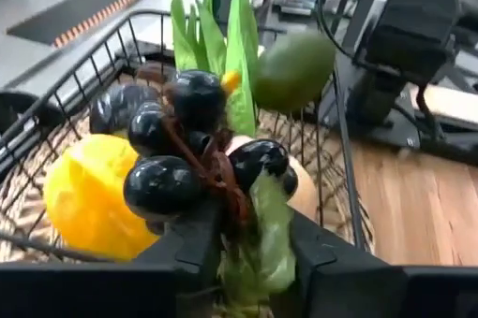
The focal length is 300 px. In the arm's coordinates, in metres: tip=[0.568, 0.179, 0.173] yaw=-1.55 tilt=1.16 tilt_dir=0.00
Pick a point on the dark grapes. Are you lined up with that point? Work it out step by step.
Dark grapes: at (182, 143)
Spot straight below the gripper: (241, 204)
Error right in the image ~ -0.023 m
Error up in the image ~ 0.018 m
Image right, in the arm's axes = (cos(yaw), sin(yaw)) = (cos(-1.55), sin(-1.55)) = (0.021, -1.000)
Image up, in the arm's axes = (-sin(yaw), cos(yaw)) = (1.000, 0.021)
Move = error right * image right + error up * image up = -0.023 * (0.021, -1.000) + 0.018 * (1.000, 0.021) = (0.018, 0.023) m
Target = tip + move = (0.568, 0.179) + (0.018, 0.023) = (0.586, 0.202) m
Distance to move = sqrt(0.018**2 + 0.023**2) = 0.029 m
Lined up (within 0.02 m)? 0.029 >= 0.02, so no
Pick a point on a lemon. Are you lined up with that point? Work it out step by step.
Lemon: at (91, 198)
Spot straight below the gripper: (241, 204)
Error right in the image ~ -0.077 m
Error up in the image ~ 0.039 m
Image right, in the arm's axes = (cos(yaw), sin(yaw)) = (cos(-1.55), sin(-1.55)) = (0.021, -1.000)
Image up, in the arm's axes = (-sin(yaw), cos(yaw)) = (1.000, 0.021)
Move = error right * image right + error up * image up = -0.077 * (0.021, -1.000) + 0.039 * (1.000, 0.021) = (0.037, 0.078) m
Target = tip + move = (0.568, 0.179) + (0.037, 0.078) = (0.605, 0.257) m
Distance to move = sqrt(0.037**2 + 0.078**2) = 0.086 m
Lined up (within 0.02 m)? 0.086 >= 0.02, so no
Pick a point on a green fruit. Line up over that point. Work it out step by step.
Green fruit: at (291, 70)
Spot straight below the gripper: (241, 204)
Error right in the image ~ 0.056 m
Error up in the image ~ 0.167 m
Image right, in the arm's axes = (cos(yaw), sin(yaw)) = (cos(-1.55), sin(-1.55)) = (0.021, -1.000)
Image up, in the arm's axes = (-sin(yaw), cos(yaw)) = (1.000, 0.021)
Move = error right * image right + error up * image up = 0.056 * (0.021, -1.000) + 0.167 * (1.000, 0.021) = (0.168, -0.052) m
Target = tip + move = (0.568, 0.179) + (0.168, -0.052) = (0.736, 0.127) m
Distance to move = sqrt(0.168**2 + (-0.052)**2) = 0.176 m
Lined up to begin with (within 0.02 m)? 0.176 >= 0.02, so no
